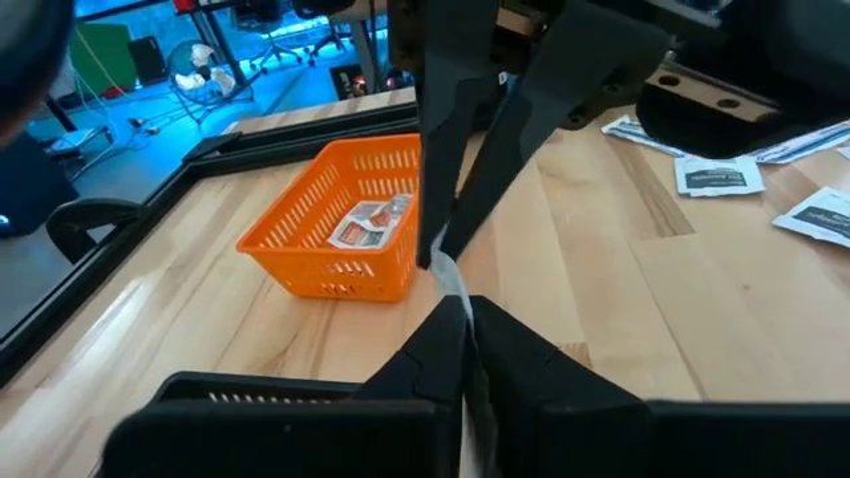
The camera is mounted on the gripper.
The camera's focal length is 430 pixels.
Prompt: How far are the tips of the gripper jaws from the orange basket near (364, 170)?
Response: roughly 30.7 cm

Prompt: Tell me the distance between the camera and the small white packet near (707, 177).
Response: roughly 32.8 cm

Prompt: Which way must you shift to be aligned with the small white packet near (707, 177): left or right?
Response: right

